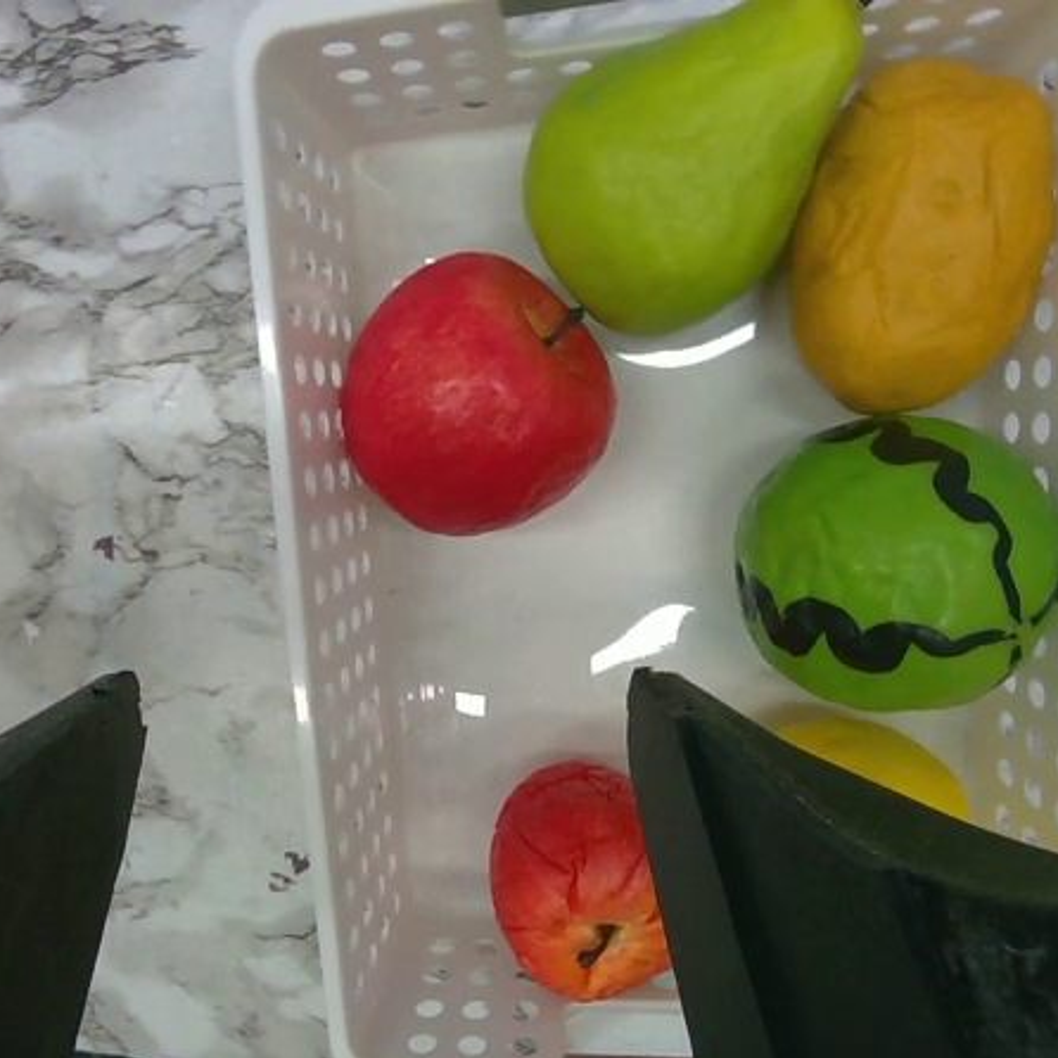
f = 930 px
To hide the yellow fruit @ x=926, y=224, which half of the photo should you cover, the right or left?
Right
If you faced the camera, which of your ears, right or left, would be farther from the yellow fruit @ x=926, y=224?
Right
